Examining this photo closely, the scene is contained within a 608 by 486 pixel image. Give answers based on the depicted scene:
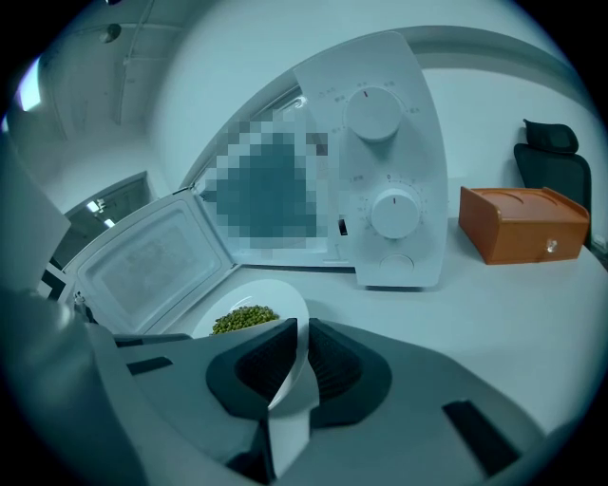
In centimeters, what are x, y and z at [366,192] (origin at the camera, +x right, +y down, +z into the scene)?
(5.3, -4.6, 11.3)

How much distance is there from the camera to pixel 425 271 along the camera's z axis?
0.404ft

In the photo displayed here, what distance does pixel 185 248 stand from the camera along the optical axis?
283 millimetres

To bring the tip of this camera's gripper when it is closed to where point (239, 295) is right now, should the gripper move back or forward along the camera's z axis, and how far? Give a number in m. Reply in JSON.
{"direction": "forward", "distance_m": 0.056}

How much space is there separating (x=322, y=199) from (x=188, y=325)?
1.178 ft

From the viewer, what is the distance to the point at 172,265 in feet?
0.85

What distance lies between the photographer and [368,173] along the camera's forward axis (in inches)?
4.10

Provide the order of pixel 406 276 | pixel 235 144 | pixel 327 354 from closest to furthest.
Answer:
pixel 327 354
pixel 406 276
pixel 235 144

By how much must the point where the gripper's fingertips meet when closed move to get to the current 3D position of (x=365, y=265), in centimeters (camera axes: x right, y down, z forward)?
(7.6, -3.1, 4.9)

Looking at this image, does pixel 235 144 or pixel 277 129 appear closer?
pixel 277 129

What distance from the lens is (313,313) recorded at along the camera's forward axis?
18.0 cm

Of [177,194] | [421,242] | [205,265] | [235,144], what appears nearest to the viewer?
[421,242]

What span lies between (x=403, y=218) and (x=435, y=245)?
0.167ft

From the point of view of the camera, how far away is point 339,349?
0.07m

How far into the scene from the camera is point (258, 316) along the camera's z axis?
0.14 m

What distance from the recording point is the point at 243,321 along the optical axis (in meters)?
0.14

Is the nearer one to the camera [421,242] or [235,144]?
[421,242]

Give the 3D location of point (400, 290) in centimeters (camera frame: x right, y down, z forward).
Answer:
(12.3, 5.8, 16.0)

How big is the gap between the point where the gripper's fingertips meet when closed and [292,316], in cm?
2.4

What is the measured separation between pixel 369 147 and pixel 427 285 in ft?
0.50

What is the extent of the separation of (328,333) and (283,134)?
205 mm

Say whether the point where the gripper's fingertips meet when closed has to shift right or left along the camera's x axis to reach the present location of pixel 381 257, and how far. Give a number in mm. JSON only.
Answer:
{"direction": "right", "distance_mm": 88}

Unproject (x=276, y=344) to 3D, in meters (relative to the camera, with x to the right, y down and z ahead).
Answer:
(-0.017, 0.062, 0.079)

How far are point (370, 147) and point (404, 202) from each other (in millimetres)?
50

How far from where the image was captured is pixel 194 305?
0.29m
